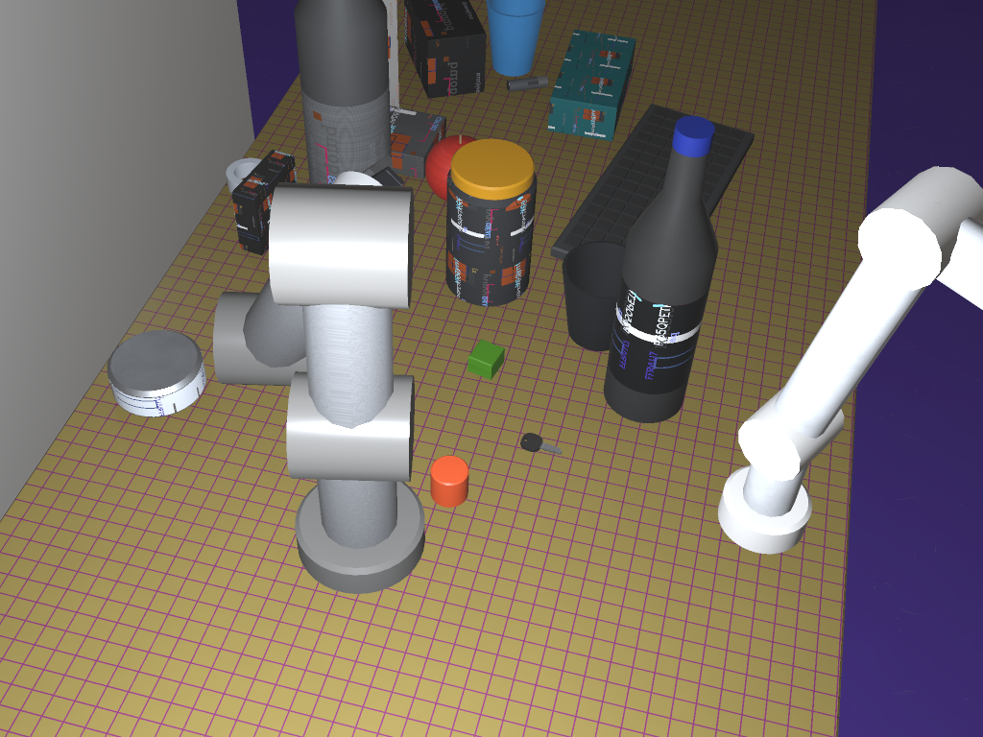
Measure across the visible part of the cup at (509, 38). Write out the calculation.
True size ~ 5.7 cm
Edge pixels: (490, 38), (537, 38)
Size in pixels = 537 - 490 = 47 px
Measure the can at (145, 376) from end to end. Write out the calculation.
True size ~ 8.3 cm
Edge pixels: (111, 385), (203, 362)
Size in pixels = sqrt((203 - 111)**2 + (385 - 362)**2) = 95 px
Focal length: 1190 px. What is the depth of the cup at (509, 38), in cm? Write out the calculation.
Distance from the camera = focal length * true size / size in pixels = 1190 * 5.7 / 47 = 144.3 cm
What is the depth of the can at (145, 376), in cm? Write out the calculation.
Distance from the camera = focal length * true size / size in pixels = 1190 * 8.3 / 95 = 104.0 cm
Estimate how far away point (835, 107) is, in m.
1.46
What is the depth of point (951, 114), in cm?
254.7
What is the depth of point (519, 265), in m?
1.16
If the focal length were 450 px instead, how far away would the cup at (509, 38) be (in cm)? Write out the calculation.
Distance from the camera = focal length * true size / size in pixels = 450 * 5.7 / 47 = 54.6 cm
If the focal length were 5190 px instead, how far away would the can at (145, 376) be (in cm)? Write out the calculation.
Distance from the camera = focal length * true size / size in pixels = 5190 * 8.3 / 95 = 453.4 cm
